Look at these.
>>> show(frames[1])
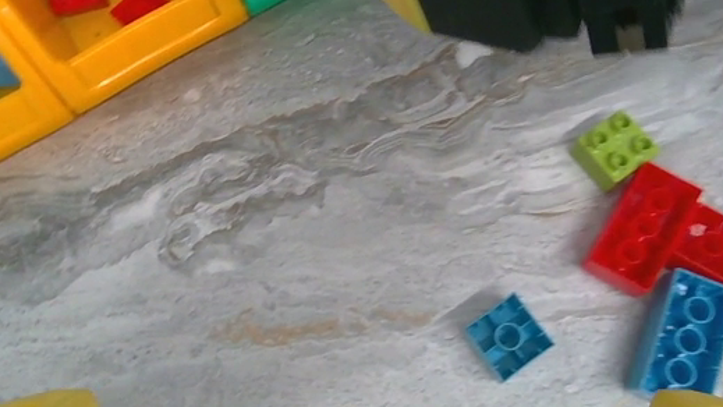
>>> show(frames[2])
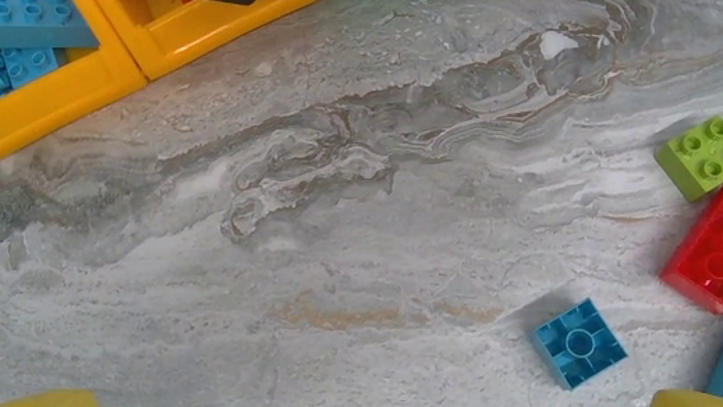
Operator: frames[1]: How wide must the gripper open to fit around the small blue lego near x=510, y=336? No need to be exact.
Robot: It's about 3 cm across.
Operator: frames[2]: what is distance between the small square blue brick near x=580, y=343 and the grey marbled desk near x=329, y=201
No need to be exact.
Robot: My estimate is 15 cm.
